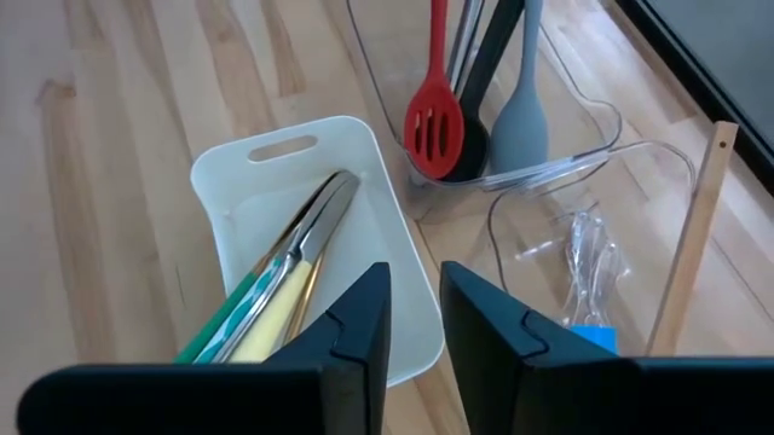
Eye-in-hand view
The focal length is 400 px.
Question: Which direction, right or left, would the wooden stick near (670, 318) need to go to end up on the other side of the red-handled utensil near (433, 126) as seen by the camera?
Answer: left

Question: In image pixel coordinates, with x growing rightward, does the wooden stick near (670, 318) have a larger x value than the black ladle near (468, 168)?
Answer: yes

